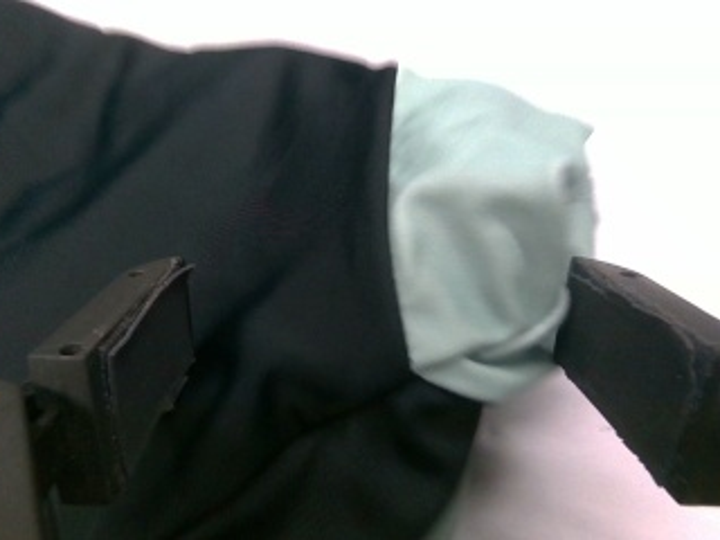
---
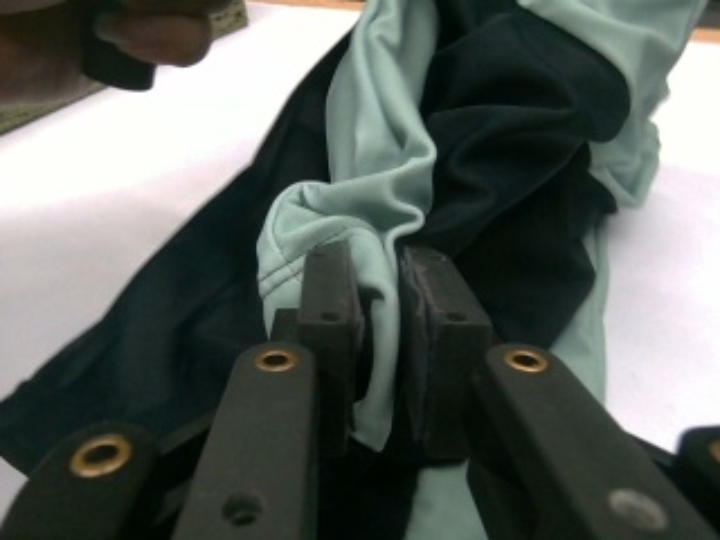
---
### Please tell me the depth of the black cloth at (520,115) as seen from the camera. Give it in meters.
0.128 m

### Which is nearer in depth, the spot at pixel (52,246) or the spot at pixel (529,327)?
the spot at pixel (529,327)

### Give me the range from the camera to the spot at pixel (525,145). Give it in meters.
0.132 m

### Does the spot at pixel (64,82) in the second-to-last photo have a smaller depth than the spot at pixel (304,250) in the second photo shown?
no

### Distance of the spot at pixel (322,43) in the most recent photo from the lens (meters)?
0.421 m

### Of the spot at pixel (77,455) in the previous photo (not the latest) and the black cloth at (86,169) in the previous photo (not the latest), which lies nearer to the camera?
the spot at pixel (77,455) in the previous photo (not the latest)

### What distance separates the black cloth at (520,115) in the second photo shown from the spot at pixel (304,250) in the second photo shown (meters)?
0.066 m

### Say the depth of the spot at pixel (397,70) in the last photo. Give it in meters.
0.133 m

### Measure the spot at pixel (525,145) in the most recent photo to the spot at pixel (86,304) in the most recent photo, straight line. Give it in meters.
0.181 m

